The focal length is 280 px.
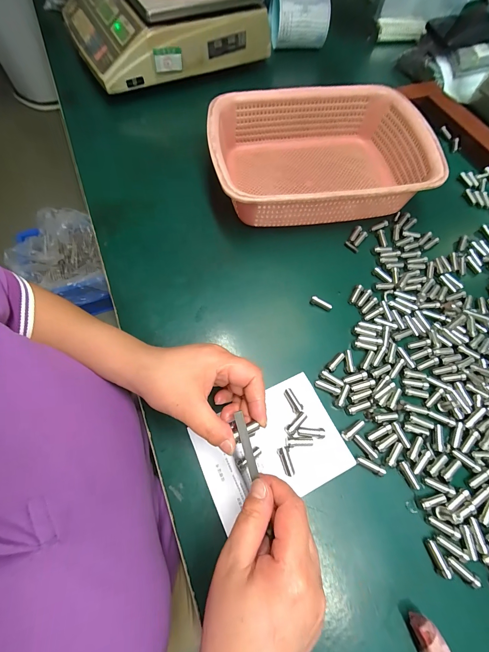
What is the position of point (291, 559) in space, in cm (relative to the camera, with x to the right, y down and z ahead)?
(2.9, 14.4, 17.5)

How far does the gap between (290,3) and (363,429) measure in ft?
2.554

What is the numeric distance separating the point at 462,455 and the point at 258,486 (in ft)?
0.736

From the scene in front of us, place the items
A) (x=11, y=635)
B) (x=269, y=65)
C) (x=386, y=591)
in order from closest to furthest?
(x=11, y=635) → (x=386, y=591) → (x=269, y=65)

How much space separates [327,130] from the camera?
18.43 inches

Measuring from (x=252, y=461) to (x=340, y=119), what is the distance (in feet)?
1.701

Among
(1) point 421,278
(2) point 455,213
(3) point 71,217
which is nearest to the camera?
(1) point 421,278

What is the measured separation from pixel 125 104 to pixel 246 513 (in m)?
0.656

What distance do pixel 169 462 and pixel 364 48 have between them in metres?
0.916

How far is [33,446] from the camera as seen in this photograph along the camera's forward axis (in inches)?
7.09

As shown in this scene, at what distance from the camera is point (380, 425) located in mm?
296

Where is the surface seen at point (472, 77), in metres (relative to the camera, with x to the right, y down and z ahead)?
(0.442, -0.482, 0.547)

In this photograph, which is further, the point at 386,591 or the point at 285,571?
the point at 386,591

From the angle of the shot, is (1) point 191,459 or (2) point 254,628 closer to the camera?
(2) point 254,628

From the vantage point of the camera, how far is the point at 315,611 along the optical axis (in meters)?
0.169

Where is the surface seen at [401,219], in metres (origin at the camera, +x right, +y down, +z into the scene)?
(0.232, -0.157, 0.417)

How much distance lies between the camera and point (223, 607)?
0.168 meters

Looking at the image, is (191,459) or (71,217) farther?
(71,217)

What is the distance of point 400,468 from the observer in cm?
27.8

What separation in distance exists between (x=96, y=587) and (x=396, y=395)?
0.984 ft

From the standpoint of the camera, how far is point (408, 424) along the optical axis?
296 millimetres

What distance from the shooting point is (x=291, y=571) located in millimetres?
171

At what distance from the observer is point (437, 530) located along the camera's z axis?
0.864ft
